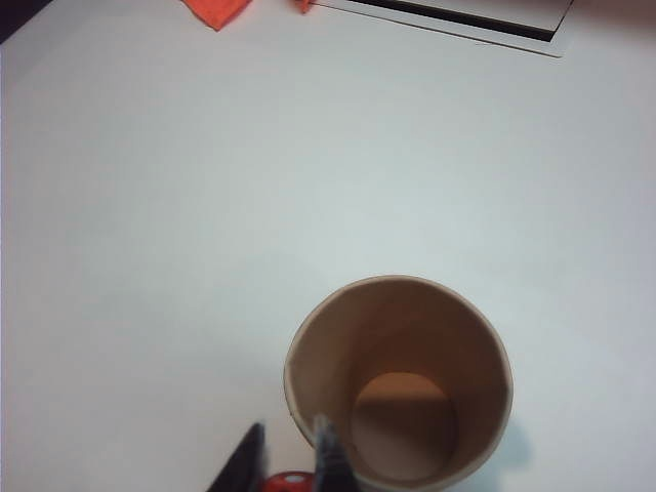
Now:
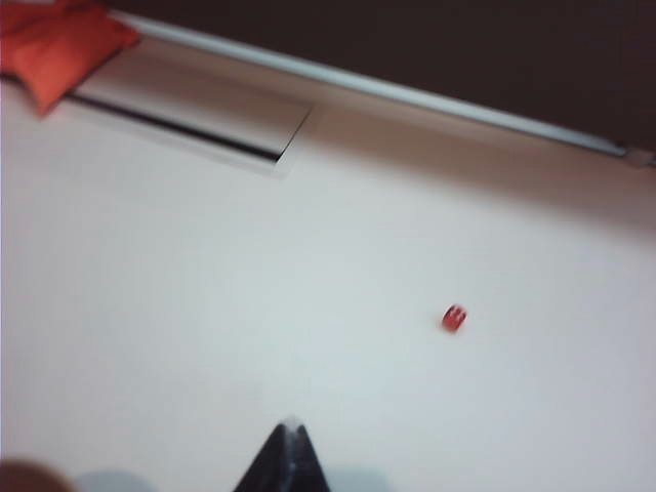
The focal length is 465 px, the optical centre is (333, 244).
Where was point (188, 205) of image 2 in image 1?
[456, 91]
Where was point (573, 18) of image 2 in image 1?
out of view
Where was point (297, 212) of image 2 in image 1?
[581, 96]
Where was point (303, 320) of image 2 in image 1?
[601, 209]
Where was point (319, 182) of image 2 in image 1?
[604, 63]
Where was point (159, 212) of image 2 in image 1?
[428, 99]
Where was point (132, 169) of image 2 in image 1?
[396, 58]
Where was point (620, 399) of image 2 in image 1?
out of view
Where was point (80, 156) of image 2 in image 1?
[346, 48]
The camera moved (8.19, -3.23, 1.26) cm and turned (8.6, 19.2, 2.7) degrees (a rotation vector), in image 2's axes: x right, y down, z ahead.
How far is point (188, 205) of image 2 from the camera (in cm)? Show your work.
In image 1: (456, 91)
Lens distortion: small
With the camera's turn undone = (456, 91) rotated by (-8.6, -19.2, -2.7) degrees = (290, 167)
Disparity in x = 290 − 188 = 102 px
Pixels from centre = 290 − 333 = -43 px
Depth = (focal length × move right − pixels from centre × move ahead) / disparity = (465 × 8.19 − (-43) × 1.26) / 102 = (3808.35 − (-54.18)) / 102 = 3862.53 / 102 = 37.9 cm
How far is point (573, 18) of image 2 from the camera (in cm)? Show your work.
In image 1: out of view, so can't triangulate
Depth by eye ≈ 37.7 cm
